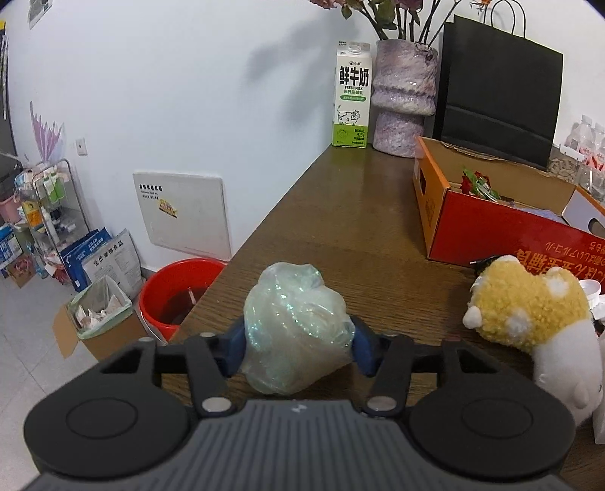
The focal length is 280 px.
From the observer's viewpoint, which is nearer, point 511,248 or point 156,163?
point 511,248

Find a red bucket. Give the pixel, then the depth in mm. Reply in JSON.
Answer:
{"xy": [177, 295], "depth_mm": 970}

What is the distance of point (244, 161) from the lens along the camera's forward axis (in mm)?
780

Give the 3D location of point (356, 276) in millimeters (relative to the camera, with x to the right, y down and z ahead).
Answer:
(46, 19, 231)

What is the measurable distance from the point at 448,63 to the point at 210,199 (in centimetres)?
78.6

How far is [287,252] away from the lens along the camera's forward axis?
0.846ft

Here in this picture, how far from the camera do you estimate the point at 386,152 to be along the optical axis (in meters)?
0.54

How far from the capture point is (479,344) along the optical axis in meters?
0.17

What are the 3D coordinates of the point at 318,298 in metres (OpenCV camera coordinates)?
(0.008, 0.022, 0.132)

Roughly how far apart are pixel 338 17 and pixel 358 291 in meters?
0.64

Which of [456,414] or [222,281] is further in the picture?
[222,281]

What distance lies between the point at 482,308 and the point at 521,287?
3.1 centimetres

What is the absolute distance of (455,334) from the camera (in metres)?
0.18

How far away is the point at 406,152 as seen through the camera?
0.52 meters

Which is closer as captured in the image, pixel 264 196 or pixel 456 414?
pixel 456 414

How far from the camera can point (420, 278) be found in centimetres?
22.7

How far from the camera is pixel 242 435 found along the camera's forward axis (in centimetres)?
4.8

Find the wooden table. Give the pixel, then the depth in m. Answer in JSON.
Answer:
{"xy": [340, 211], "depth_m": 0.325}

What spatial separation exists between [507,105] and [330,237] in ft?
1.58
